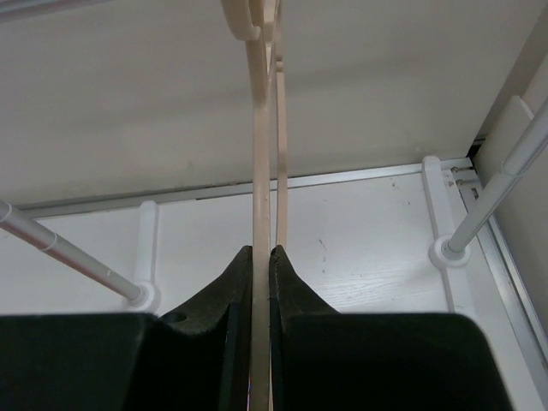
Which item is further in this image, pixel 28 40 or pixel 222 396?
pixel 28 40

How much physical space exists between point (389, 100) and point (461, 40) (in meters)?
0.12

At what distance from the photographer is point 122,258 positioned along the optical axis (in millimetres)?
626

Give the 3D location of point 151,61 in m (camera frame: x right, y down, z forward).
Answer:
(-0.168, -0.198, 0.453)

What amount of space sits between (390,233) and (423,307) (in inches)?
5.24

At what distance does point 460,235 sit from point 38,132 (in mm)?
672

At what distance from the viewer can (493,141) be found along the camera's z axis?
60.1cm

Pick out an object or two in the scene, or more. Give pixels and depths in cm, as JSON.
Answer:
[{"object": "bar", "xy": [259, 154], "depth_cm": 14.1}]

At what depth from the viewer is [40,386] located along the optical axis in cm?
3.1

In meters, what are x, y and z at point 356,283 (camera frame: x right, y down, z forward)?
(0.133, 0.125, 0.557)

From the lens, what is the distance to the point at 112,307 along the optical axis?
0.58m

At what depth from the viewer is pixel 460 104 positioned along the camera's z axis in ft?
1.82

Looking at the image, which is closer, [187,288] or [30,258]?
[187,288]

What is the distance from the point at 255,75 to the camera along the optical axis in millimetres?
140

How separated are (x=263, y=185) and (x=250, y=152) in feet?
1.63

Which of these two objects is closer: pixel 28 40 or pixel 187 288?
pixel 28 40

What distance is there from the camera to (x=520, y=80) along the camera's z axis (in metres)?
0.52

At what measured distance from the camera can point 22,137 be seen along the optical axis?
54.8cm
